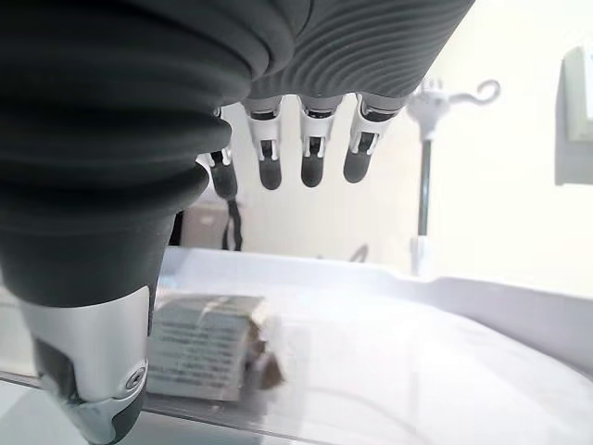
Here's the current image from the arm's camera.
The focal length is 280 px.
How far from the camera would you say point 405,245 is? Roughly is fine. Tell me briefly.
Point 405,245 appears at a camera distance of 23 in.

